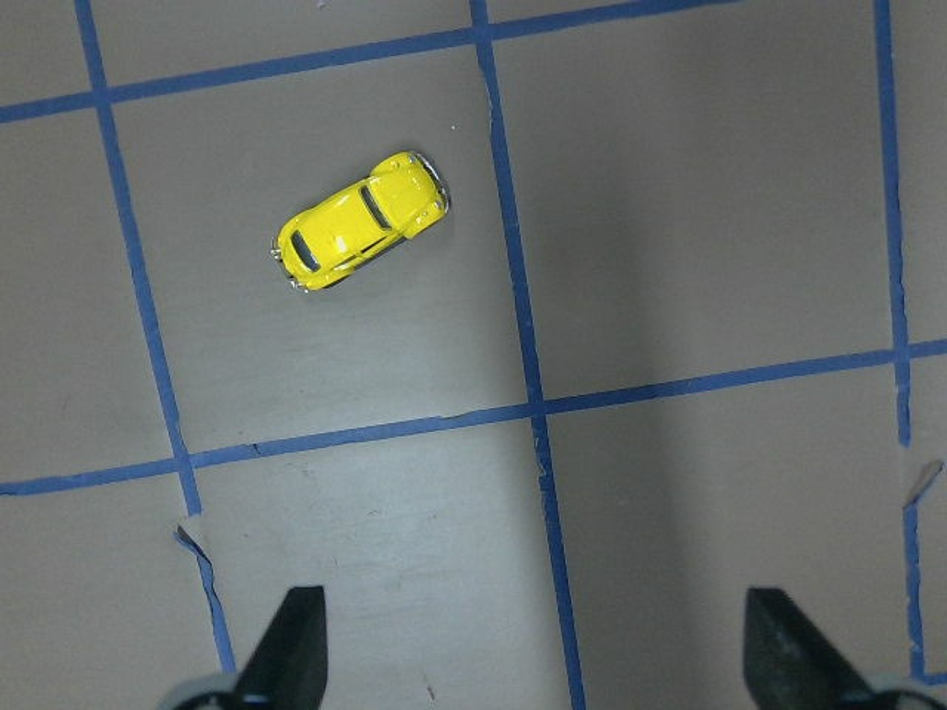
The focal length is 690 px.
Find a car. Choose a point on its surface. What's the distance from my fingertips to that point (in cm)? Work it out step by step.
Where the fingertips would meet: pixel (530, 603), depth ≈ 16.0 cm
Car: pixel (403, 198), depth ≈ 41.0 cm
Forward = object depth - fingertip depth = 41.0 - 16.0 = 25.0 cm
Right of the fingertips ≈ -5.7 cm
Down from the fingertips ≈ -15.2 cm
Total distance = sqrt(forward^2 + right^2 + down^2) = sqrt(25.0^2 + (-5.7)^2 + (-15.2)^2) = 29.8 cm
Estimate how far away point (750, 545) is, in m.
0.471
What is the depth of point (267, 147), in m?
0.432
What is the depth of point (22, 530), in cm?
47.0
